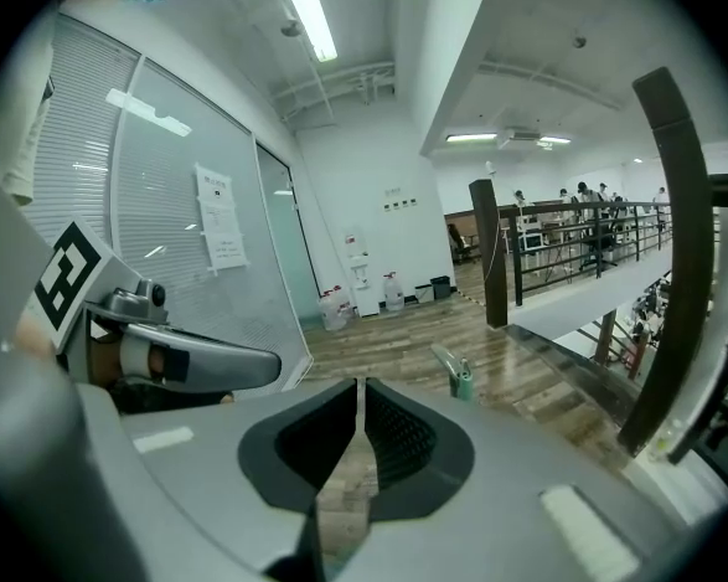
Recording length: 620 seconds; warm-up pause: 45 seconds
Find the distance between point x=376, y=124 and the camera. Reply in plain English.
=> 7.6 ft from the camera.
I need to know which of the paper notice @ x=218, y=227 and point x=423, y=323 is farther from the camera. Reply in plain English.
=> Point x=423, y=323 is further away.
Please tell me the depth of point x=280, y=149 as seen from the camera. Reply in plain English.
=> That's 6.5 ft.
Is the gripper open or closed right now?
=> The gripper looks nearly closed, with only a narrow gap between its tips.
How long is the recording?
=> 620 seconds
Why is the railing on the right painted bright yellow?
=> It isn't yellow; it's dark brown or black.
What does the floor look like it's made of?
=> Wood or wood-look planks
